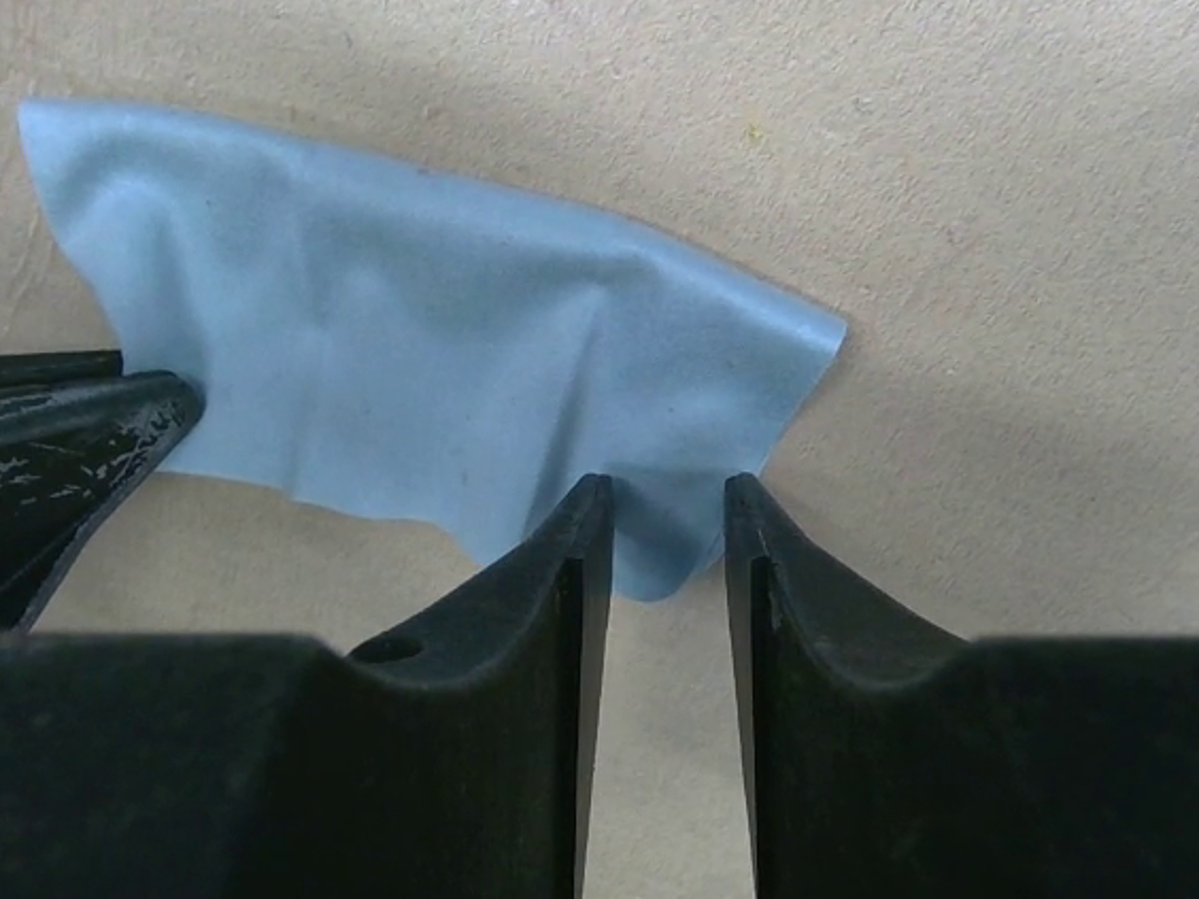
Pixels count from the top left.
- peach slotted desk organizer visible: no
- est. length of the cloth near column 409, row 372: 12.6 cm
